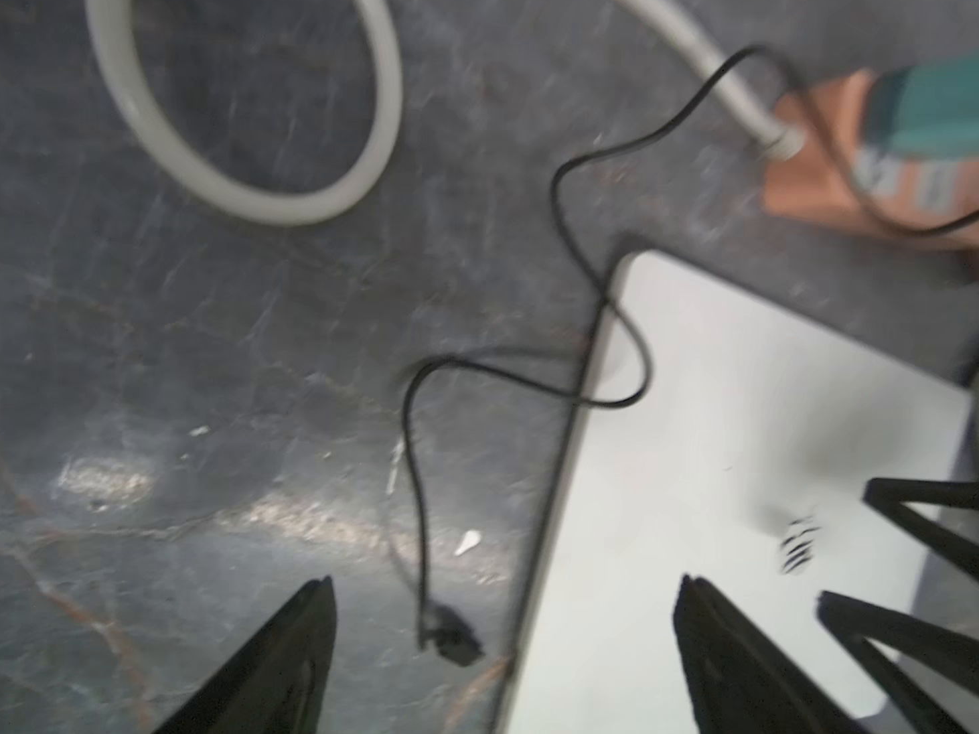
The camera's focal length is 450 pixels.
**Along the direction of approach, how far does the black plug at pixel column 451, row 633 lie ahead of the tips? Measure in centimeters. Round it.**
roughly 5 cm

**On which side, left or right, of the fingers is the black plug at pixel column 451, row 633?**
left

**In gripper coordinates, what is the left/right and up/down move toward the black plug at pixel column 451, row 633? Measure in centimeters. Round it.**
left: 2 cm, down: 9 cm

